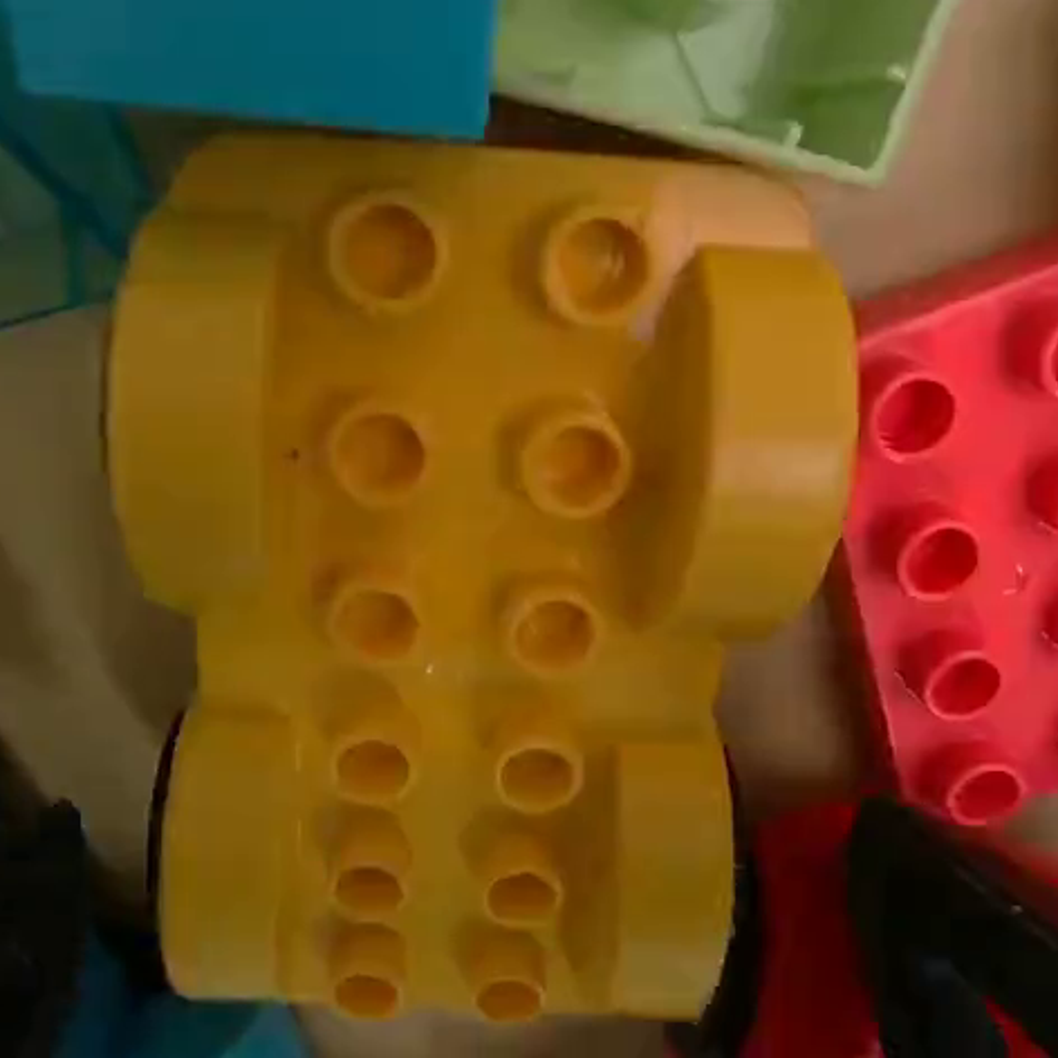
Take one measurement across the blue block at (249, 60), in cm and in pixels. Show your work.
True size ≈ 3.2 cm
Opposite edges: (16, 60), (489, 60)
Apparent size = 489 - 16 = 473 px
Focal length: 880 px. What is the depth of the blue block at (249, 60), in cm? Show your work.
Distance from the camera = focal length * true size / apparent size = 880 * 3.2 / 473 = 6.0 cm
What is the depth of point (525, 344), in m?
0.073
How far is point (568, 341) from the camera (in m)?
0.073
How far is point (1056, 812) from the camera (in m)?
0.120
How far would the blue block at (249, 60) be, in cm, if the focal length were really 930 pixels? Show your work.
Distance from the camera = focal length * true size / apparent size = 930 * 3.2 / 473 = 6.3 cm
